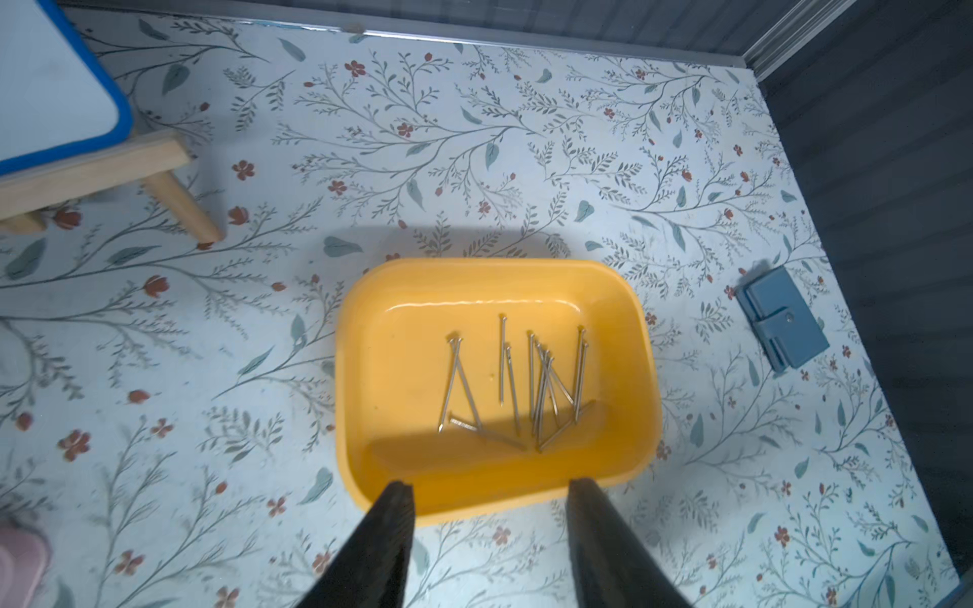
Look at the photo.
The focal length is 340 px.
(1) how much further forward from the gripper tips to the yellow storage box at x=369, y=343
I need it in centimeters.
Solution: 17.6 cm along the approach axis.
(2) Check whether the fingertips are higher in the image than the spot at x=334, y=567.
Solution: Yes.
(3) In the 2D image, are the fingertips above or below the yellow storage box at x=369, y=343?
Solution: The fingertips appear below the yellow storage box at x=369, y=343 in the 2D image.
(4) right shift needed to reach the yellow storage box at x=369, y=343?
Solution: no
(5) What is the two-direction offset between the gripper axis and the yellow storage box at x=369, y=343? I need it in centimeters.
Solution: Go 9.6 cm to the left and 6.7 cm down.
